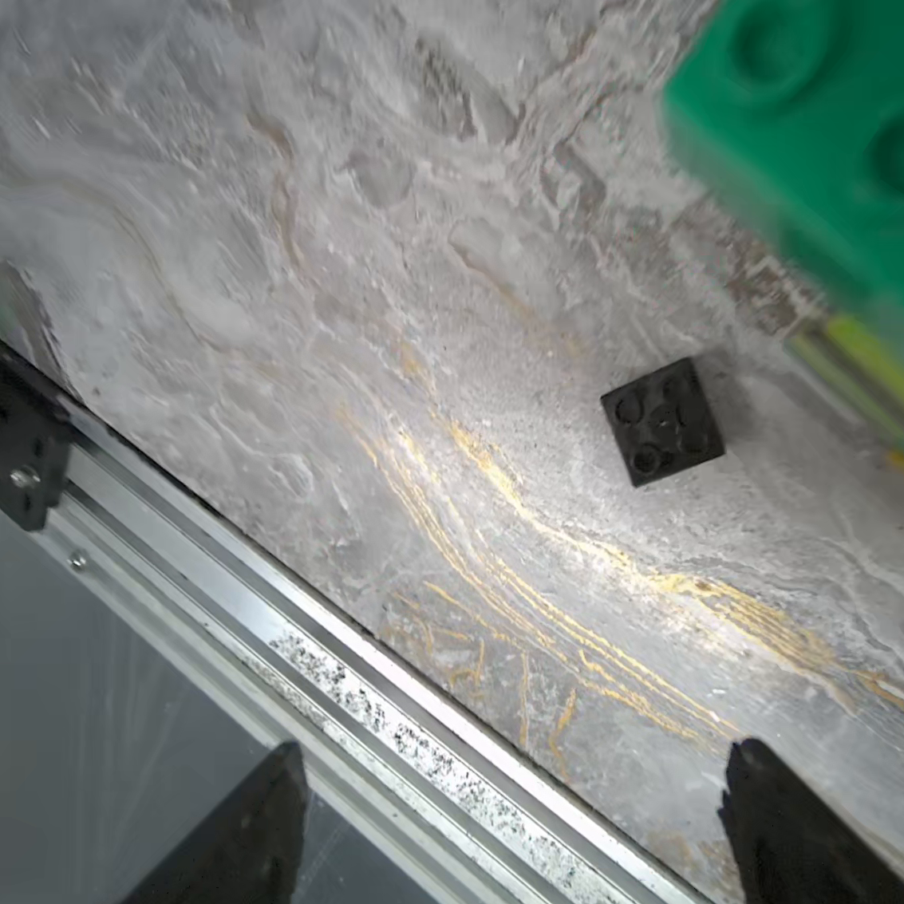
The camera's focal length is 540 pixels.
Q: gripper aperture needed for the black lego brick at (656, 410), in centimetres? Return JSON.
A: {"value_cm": 3.1}
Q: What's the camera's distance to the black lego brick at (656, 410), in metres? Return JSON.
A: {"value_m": 0.179}
